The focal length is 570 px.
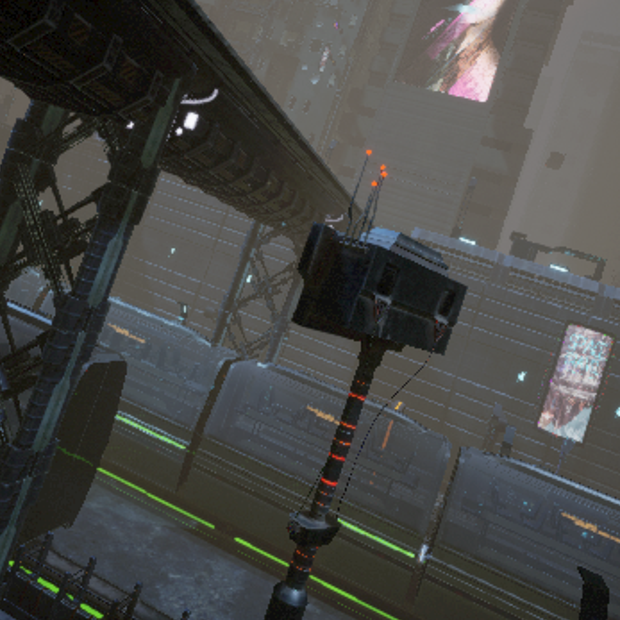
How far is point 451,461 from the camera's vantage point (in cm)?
3559

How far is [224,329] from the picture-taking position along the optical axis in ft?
84.5

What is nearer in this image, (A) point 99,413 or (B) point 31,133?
(B) point 31,133

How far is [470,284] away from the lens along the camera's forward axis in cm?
3531

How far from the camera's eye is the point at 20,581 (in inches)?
502

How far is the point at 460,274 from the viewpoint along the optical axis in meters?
35.5

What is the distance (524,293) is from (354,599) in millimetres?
21478

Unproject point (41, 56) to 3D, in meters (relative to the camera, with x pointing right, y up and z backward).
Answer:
(-3.97, 3.78, -8.06)

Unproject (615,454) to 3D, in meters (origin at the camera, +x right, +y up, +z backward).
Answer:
(17.08, -7.81, -33.17)

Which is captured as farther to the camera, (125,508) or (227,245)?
(227,245)

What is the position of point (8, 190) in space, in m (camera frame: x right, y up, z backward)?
(-6.30, 2.56, -11.75)

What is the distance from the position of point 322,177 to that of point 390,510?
39.7ft

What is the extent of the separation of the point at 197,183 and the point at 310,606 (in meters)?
13.6

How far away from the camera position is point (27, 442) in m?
11.4

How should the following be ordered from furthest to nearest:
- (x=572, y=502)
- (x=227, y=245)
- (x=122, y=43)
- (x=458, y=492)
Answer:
(x=227, y=245), (x=458, y=492), (x=572, y=502), (x=122, y=43)

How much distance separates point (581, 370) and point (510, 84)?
27.8 meters

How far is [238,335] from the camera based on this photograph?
39.0 metres

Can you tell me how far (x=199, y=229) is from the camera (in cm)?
4005

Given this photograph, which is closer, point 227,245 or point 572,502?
point 572,502

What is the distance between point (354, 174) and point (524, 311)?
2048 centimetres

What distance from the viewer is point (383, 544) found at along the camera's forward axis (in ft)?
62.3

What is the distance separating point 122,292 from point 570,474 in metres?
31.1

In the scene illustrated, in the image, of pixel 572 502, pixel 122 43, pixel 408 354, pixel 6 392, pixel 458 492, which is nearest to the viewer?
pixel 122 43
